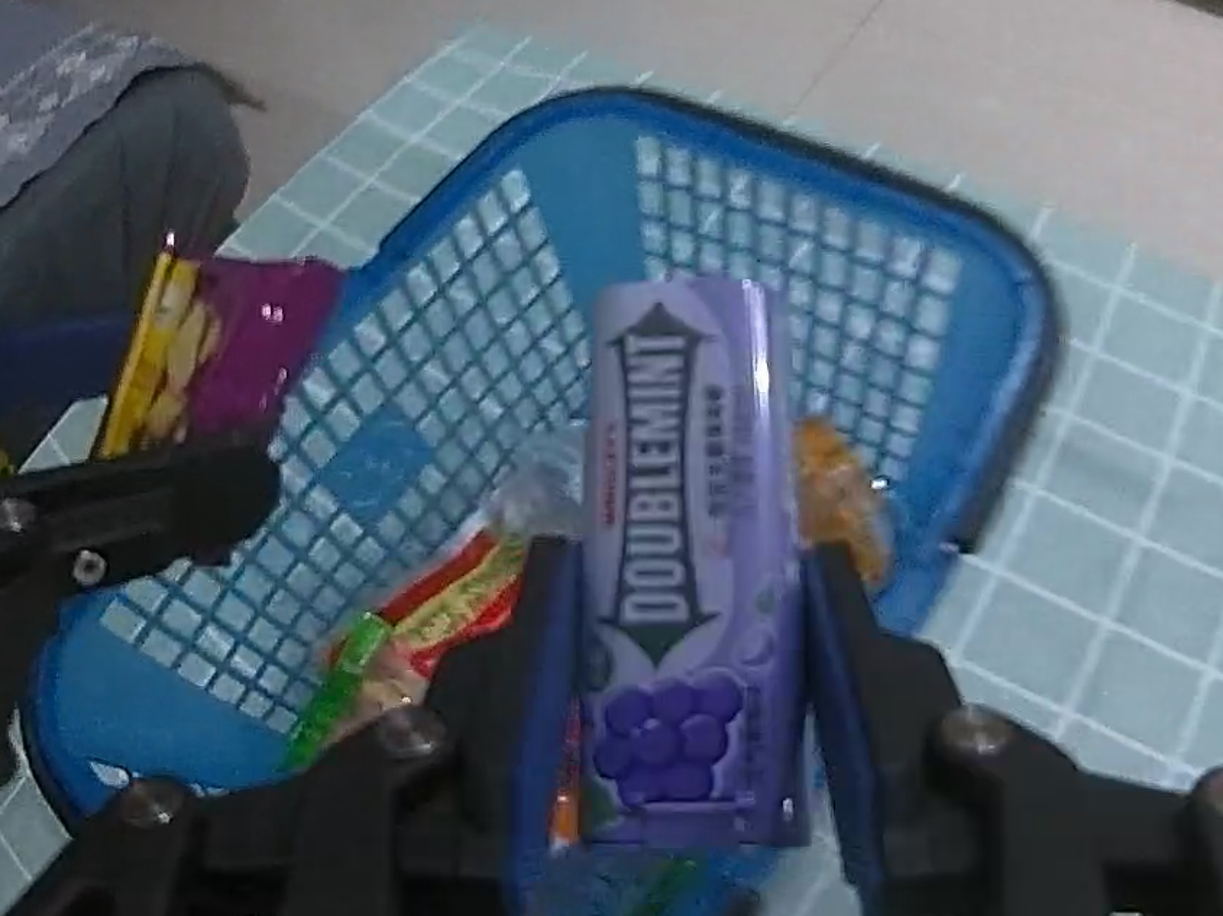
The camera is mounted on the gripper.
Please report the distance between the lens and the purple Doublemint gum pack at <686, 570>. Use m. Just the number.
0.115
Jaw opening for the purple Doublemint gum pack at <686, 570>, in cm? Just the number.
3.0
